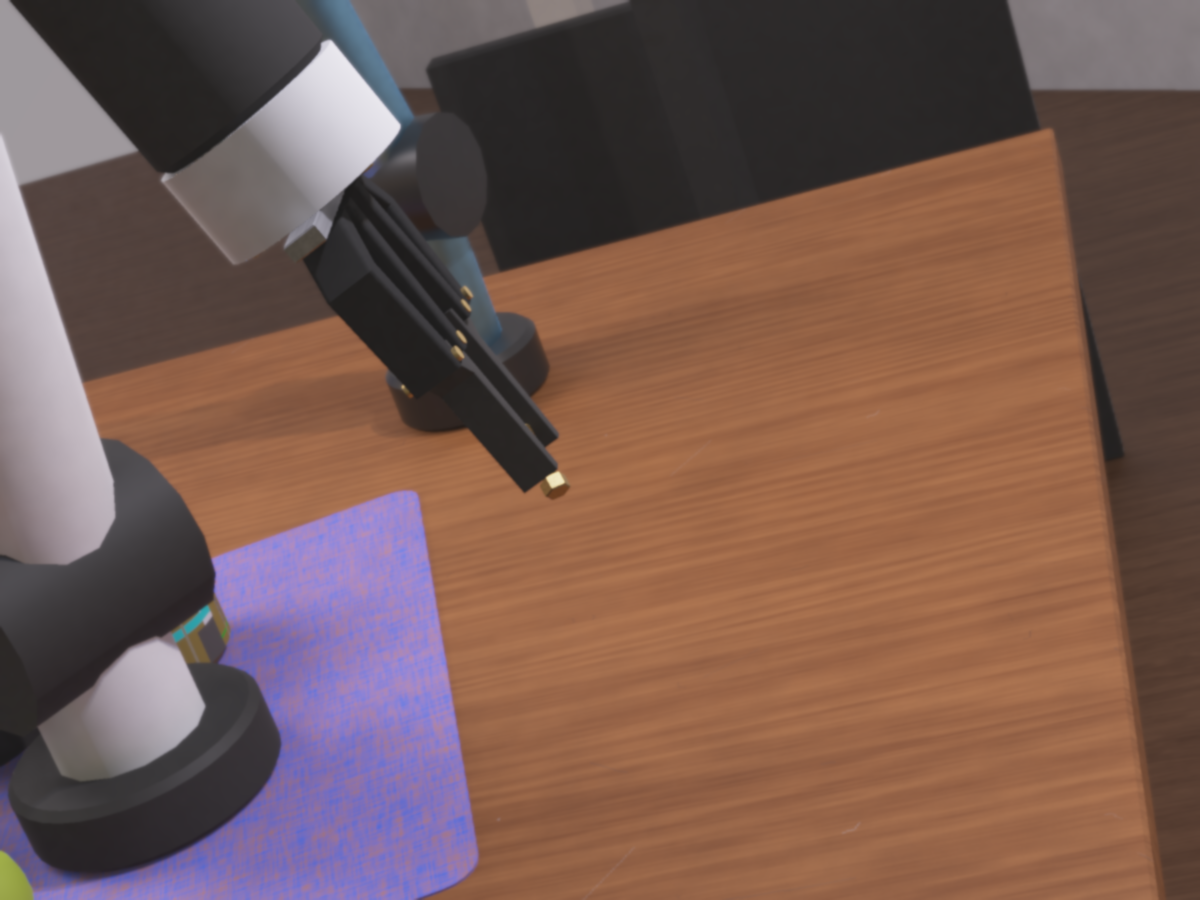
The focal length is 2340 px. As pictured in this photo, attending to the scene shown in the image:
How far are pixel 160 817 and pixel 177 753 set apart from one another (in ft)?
0.10

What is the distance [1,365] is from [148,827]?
22.2 cm

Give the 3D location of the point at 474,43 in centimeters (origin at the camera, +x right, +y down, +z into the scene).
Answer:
(-27.6, -89.5, 514.8)

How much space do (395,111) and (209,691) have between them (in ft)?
1.27

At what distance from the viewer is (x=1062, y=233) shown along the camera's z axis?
4.455 feet

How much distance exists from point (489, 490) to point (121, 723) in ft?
1.01

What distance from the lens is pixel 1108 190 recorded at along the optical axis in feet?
11.44

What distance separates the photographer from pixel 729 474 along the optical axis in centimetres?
121.4

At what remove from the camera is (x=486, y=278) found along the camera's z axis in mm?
1617

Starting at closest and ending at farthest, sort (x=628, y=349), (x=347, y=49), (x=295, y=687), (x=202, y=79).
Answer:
1. (x=202, y=79)
2. (x=295, y=687)
3. (x=347, y=49)
4. (x=628, y=349)

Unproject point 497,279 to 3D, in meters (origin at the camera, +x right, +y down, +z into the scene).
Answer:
(-0.070, -0.117, 1.608)

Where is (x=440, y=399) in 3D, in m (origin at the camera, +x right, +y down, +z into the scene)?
(-0.094, -0.030, 1.376)

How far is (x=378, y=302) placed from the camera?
686mm

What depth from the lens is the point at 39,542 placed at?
1000 millimetres

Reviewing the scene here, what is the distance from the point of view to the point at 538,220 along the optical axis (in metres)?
2.69

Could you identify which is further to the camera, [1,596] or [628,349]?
[628,349]

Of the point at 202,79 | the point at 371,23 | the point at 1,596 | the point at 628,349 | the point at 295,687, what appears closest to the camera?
the point at 202,79

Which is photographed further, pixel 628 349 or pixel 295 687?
pixel 628 349

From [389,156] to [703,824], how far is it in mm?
531

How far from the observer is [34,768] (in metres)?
1.09

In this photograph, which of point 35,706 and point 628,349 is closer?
point 35,706

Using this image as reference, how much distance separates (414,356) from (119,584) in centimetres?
37.2

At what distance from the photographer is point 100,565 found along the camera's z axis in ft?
3.34
